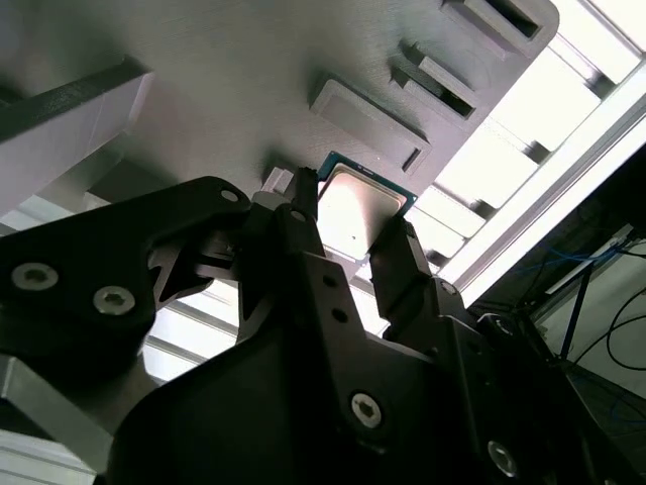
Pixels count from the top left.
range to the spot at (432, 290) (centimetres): 12
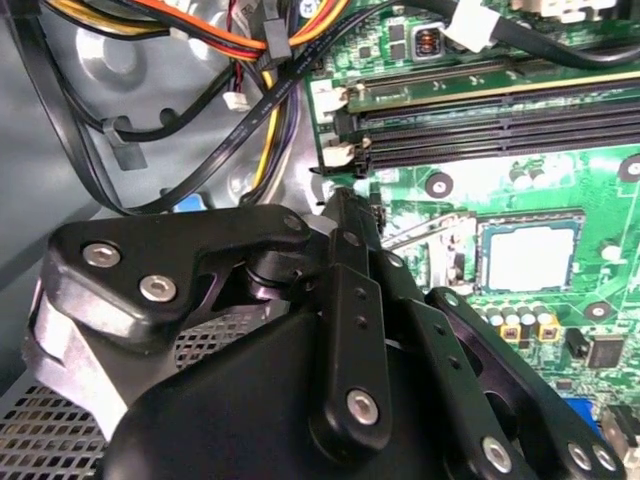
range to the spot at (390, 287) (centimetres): 11
